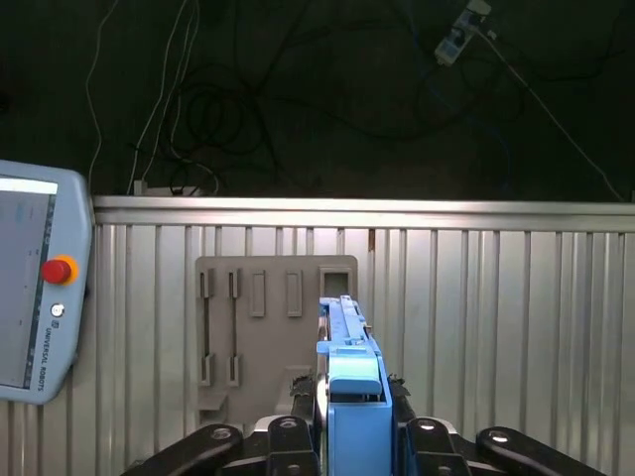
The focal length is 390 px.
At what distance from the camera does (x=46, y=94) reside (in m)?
1.382

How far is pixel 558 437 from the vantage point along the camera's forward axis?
19.64 inches

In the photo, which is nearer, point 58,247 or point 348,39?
point 58,247

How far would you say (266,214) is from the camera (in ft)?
1.668

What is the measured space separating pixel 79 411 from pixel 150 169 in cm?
100.9

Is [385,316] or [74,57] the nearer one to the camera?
[385,316]

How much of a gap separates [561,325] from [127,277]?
565mm

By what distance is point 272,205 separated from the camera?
0.507 m

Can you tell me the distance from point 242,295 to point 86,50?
4.460ft

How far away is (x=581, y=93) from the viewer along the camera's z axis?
130.8cm

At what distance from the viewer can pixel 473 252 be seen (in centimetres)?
50.2

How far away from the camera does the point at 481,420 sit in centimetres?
50.2

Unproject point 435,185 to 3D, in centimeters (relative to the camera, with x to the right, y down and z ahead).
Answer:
(39.9, -19.3, 133.0)

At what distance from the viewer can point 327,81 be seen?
1.323m

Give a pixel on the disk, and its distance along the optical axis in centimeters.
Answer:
[322,392], 13.8 centimeters

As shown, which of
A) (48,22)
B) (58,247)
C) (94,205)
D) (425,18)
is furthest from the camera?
(48,22)

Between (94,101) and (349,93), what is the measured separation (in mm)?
898

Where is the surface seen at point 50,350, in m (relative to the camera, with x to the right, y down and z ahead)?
(-0.330, 0.133, 0.480)
